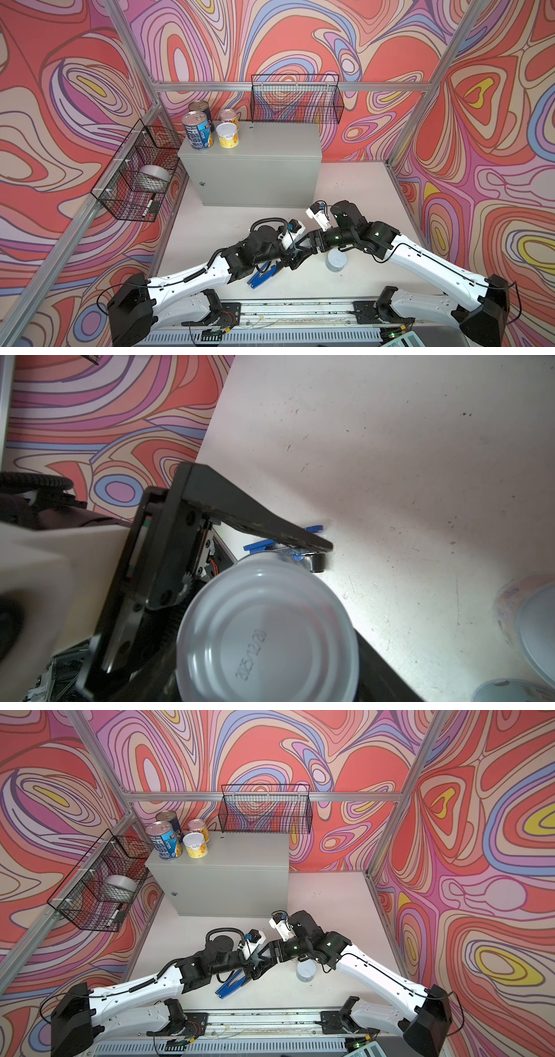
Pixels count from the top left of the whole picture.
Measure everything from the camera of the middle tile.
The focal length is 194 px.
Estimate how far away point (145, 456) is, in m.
0.574
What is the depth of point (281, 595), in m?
0.079
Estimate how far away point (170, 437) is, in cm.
58.6
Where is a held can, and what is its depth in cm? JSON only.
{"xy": [267, 634], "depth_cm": 8.0}
